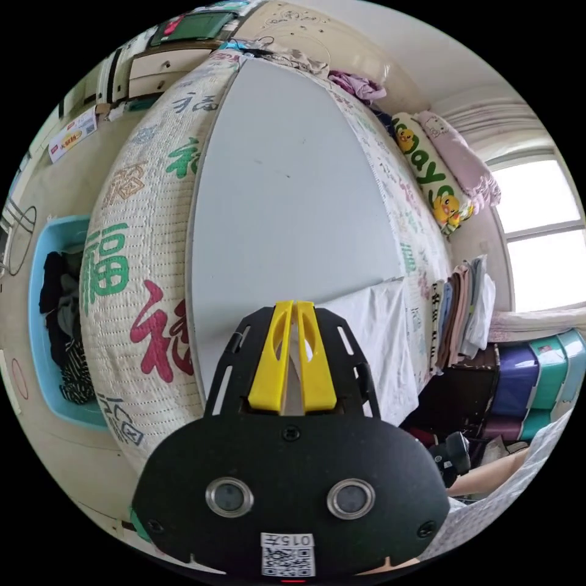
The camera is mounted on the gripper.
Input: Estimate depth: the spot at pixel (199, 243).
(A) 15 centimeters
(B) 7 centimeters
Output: (A) 15 centimeters
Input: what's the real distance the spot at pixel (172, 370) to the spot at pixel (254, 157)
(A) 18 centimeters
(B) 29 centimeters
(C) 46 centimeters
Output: (B) 29 centimeters
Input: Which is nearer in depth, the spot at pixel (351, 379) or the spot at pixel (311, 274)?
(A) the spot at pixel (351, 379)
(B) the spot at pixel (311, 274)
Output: (A) the spot at pixel (351, 379)
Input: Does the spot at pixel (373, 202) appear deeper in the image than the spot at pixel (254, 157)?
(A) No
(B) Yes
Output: (B) Yes
